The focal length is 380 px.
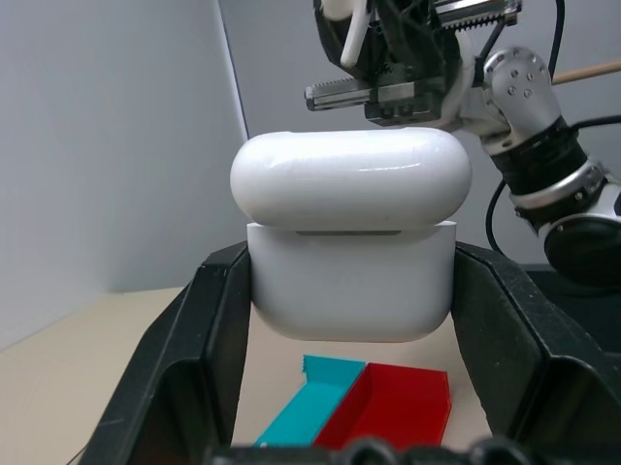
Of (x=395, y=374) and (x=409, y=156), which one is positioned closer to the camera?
(x=409, y=156)

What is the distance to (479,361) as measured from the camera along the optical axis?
0.255 ft

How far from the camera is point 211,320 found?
66mm

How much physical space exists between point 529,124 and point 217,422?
29.9 cm

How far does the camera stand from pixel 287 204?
2.99 inches

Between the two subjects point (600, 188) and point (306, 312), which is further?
point (600, 188)

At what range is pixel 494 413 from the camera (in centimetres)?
7.1

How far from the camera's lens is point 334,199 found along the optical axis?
0.075 metres

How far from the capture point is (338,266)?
8.9 centimetres

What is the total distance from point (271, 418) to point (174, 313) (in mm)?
309

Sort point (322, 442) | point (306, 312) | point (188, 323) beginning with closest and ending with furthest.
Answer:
point (188, 323) < point (306, 312) < point (322, 442)

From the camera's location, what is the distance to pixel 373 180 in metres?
0.073

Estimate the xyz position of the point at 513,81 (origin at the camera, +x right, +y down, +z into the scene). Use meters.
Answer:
(0.145, -0.109, 0.268)

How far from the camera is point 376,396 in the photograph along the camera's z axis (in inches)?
13.21

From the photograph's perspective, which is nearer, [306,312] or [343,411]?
[306,312]

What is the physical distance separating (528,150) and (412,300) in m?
0.259

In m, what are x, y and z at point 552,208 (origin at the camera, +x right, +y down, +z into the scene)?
(0.193, -0.021, 0.301)

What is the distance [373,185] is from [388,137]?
0.036ft

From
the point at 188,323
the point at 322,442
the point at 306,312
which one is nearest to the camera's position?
the point at 188,323

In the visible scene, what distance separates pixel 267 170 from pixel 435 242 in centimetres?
4.1

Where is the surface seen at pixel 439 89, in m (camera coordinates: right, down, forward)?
(0.062, -0.070, 0.184)

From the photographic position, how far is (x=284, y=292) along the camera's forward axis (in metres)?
0.091
